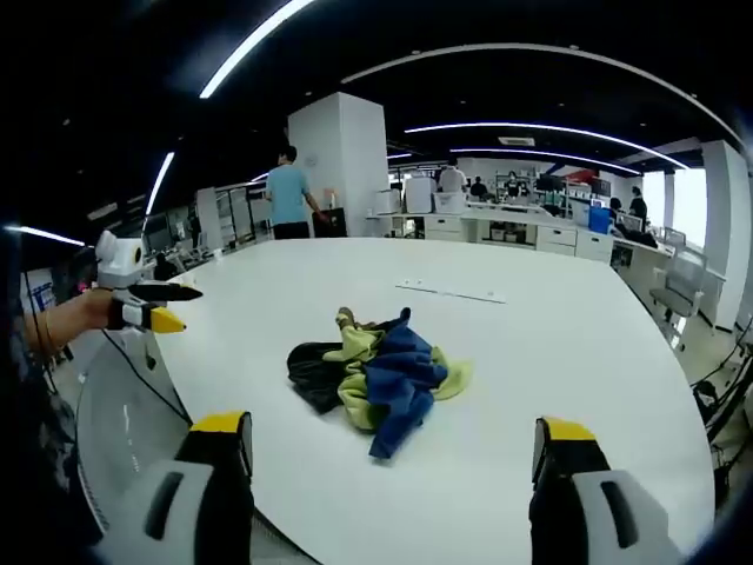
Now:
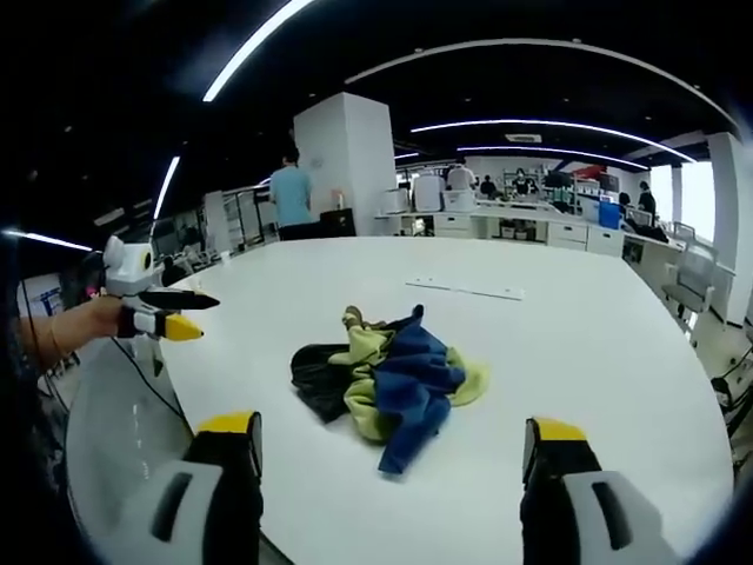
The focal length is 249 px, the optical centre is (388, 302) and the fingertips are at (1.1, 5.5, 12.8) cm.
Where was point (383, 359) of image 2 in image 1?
[373, 356]
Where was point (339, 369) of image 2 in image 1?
[333, 365]
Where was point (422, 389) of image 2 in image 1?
[408, 383]
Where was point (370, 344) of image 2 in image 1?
[361, 342]
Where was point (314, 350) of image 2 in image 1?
[309, 348]
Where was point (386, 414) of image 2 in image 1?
[376, 406]
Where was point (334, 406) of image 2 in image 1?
[330, 399]
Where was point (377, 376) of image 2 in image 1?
[367, 371]
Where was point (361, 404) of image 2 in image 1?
[354, 397]
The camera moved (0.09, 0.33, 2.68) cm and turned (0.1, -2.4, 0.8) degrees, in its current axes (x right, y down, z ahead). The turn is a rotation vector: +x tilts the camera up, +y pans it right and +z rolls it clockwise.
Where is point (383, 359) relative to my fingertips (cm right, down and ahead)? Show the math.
In image 1: (373, 356)
Lens distortion: small
Without the rotation = (373, 356) rotated by (-0.1, 2.4, -0.8) degrees = (384, 357)
Parallax in y = 357 - 359 = -2 px, too small to triangulate
Depth ~ 28.7 cm
Right of the camera ~ -0.6 cm
Down from the camera ~ 6.8 cm
From the fingertips = (right, down, depth) - fingertips = (-0.6, 6.8, 28.7) - (1.1, 5.5, 12.8) = (-1.7, 1.3, 15.9) cm
Between the fingers? no
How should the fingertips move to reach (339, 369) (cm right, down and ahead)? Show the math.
In image 1: (333, 365)
Lens distortion: small
Without the rotation = (333, 365) rotated by (-0.1, 2.4, -0.8) degrees = (345, 366)
Parallax in x = 345 - 339 = 6 px, too small to triangulate
Depth ~ 30.6 cm
Right of the camera ~ -6.3 cm
Down from the camera ~ 8.6 cm
From the fingertips = (right, down, depth) - fingertips = (-6.3, 8.6, 30.6) - (1.1, 5.5, 12.8) = (-7.4, 3.1, 17.8) cm
Between the fingers? no
